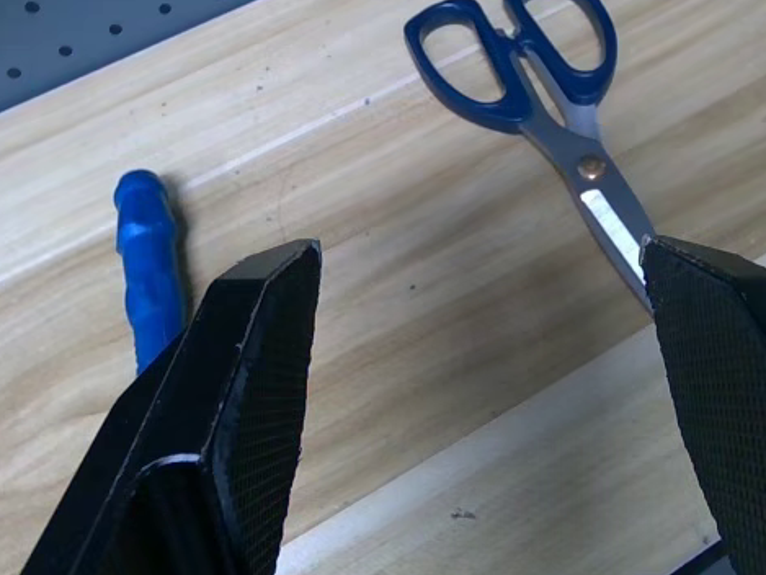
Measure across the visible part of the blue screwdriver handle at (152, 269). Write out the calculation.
Real size ~ 1.7 cm
Edges: (124, 273), (177, 267)
Size in the image = sqrt((177 - 124)**2 + (273 - 267)**2) = 53 px
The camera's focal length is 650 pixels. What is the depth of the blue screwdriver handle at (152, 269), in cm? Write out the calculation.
Depth = focal length * real size / size in the image = 650 * 1.7 / 53 = 20.8 cm
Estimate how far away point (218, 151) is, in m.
0.261
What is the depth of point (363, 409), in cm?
19.1
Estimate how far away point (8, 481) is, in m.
0.193
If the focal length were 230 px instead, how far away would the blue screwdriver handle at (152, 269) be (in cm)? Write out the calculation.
Depth = focal length * real size / size in the image = 230 * 1.7 / 53 = 7.4 cm
